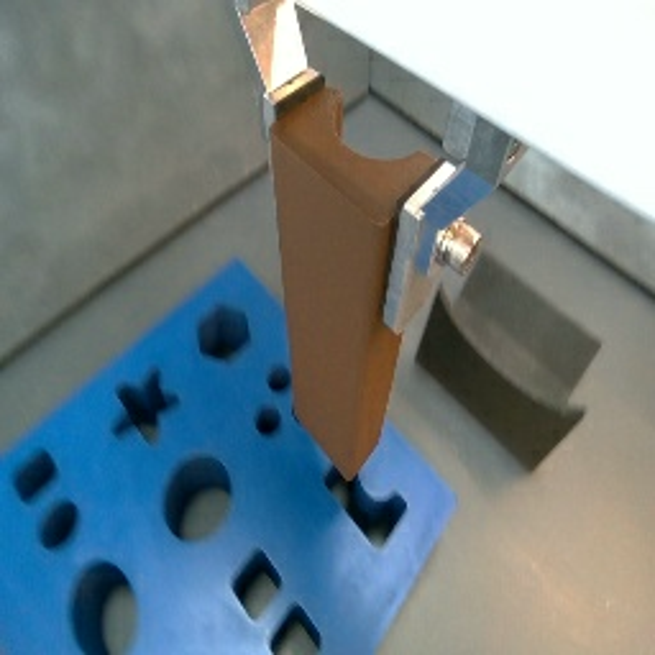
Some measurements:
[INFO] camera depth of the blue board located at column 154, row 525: 9.6 inches.
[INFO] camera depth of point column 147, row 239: 16.1 inches.
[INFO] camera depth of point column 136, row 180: 15.0 inches.
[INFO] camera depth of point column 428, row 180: 4.6 inches.
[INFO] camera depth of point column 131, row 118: 14.1 inches.
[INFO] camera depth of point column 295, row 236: 5.8 inches.
